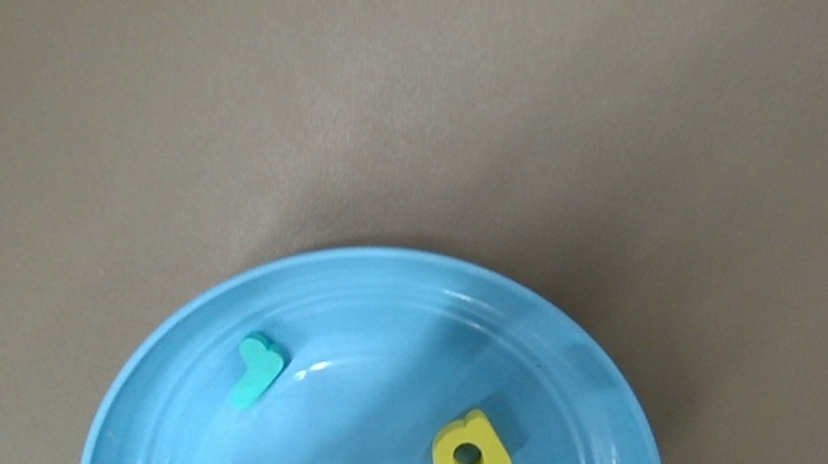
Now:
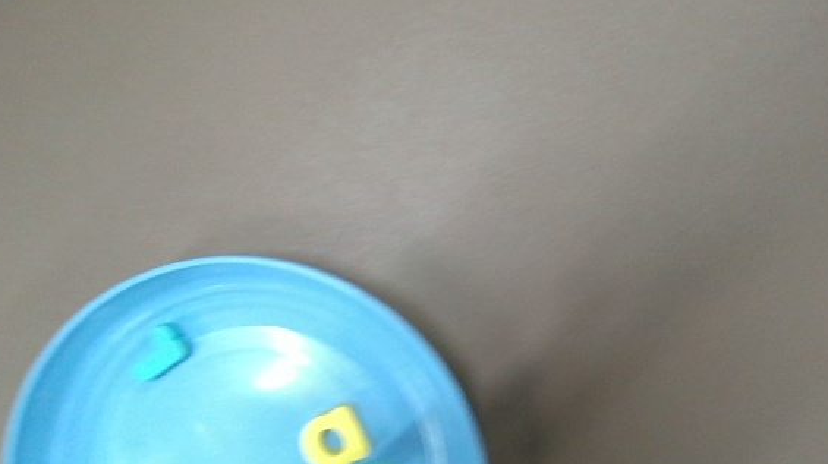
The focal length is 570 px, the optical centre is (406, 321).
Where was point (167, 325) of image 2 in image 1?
[256, 336]
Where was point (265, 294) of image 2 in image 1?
[373, 289]
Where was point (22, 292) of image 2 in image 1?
[64, 308]
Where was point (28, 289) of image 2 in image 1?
[71, 304]
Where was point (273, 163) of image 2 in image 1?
[363, 126]
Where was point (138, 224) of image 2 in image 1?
[200, 215]
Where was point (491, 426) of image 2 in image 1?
[635, 414]
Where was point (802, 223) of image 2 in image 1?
out of view
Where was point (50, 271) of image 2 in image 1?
[96, 280]
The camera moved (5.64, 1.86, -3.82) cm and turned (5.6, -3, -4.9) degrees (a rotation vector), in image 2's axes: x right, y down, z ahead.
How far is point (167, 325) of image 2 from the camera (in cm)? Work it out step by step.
In image 1: (256, 336)
Lens distortion: small
Corrected for the turn = (256, 336) rotated by (-5.6, 3, 4.9) degrees = (284, 380)
Parallax in x = 284 − 167 = 117 px
Pixels from centre = 284 − 406 = -122 px
Depth = (focal length × move right − pixels from centre × move ahead) ÷ parallax = (570 × 5.64 − (-122) × (-3.82)) ÷ 117 = (3214.8 − 466.04) ÷ 117 = 2748.76 ÷ 117 = 23.5 cm
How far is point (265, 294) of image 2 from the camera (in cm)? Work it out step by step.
In image 1: (373, 289)
Lens distortion: small
Corrected for the turn = (373, 289) rotated by (-5.6, 3, 4.9) degrees = (403, 343)
Parallax in x = 403 − 265 = 138 px
Pixels from centre = 403 − 406 = -3 px
Depth = (focal length × move right − pixels from centre × move ahead) ÷ parallax = (570 × 5.64 − (-3) × (-3.82)) ÷ 138 = (3214.8 − 11.46) ÷ 138 = 3203.34 ÷ 138 = 23.2 cm
